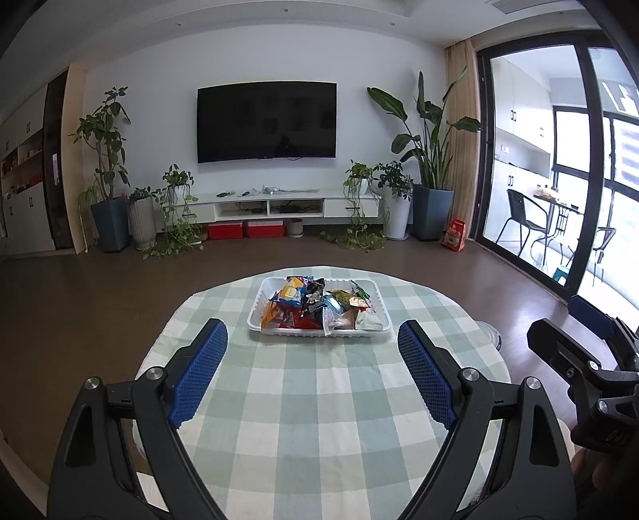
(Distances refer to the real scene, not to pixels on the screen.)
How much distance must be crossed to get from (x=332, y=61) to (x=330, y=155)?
1007 millimetres

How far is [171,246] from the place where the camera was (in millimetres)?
2145

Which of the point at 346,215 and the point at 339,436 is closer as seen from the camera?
the point at 339,436

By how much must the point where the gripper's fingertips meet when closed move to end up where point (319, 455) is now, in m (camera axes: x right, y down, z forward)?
(0.010, 0.228, 0.118)

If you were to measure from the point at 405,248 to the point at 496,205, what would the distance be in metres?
1.436

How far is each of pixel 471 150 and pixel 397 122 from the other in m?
0.879

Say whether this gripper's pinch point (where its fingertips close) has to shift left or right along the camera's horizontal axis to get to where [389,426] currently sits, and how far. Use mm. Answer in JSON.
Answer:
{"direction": "right", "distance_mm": 113}

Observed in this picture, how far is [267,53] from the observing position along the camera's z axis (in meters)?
1.746

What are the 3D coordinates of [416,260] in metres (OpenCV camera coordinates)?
(0.956, 0.036, 2.123)

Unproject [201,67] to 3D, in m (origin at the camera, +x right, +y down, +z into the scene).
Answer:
(-1.084, -1.847, 1.712)

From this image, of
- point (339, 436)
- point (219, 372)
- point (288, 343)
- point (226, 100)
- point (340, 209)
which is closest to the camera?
point (339, 436)

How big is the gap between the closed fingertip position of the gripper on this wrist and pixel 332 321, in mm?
320

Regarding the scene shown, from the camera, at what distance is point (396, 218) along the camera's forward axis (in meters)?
2.460

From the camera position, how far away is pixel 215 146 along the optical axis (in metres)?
2.031

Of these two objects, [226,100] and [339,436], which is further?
[226,100]

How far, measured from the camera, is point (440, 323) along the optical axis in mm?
510

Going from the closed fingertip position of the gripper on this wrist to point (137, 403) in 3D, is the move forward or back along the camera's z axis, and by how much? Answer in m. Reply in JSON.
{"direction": "back", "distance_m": 0.070}

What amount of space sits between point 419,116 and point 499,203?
1.447 metres

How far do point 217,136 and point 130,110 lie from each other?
1.159m

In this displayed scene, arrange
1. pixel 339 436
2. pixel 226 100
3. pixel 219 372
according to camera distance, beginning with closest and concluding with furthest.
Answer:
1. pixel 339 436
2. pixel 219 372
3. pixel 226 100

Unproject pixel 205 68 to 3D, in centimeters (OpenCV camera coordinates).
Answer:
(-104.9, -183.3, 172.3)

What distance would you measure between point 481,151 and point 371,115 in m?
1.466

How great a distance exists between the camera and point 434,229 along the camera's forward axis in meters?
2.477

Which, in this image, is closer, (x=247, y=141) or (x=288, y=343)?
(x=288, y=343)

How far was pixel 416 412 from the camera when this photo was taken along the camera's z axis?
0.996 feet

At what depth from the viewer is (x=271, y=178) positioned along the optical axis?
7.511 ft

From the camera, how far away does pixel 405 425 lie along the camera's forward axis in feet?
0.933
